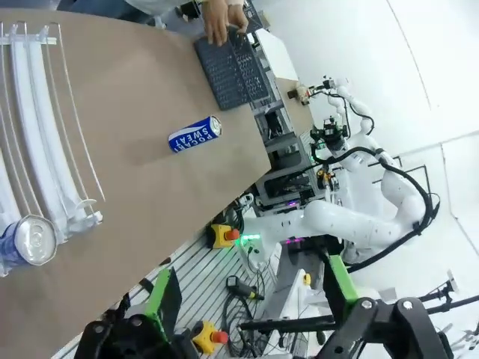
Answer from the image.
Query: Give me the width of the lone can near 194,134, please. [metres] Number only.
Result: 0.048
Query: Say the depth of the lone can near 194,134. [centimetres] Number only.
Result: 61.5
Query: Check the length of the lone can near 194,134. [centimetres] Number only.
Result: 14.1
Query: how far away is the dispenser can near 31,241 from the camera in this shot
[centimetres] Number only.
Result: 21.0
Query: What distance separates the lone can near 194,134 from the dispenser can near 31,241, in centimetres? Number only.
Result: 45.7
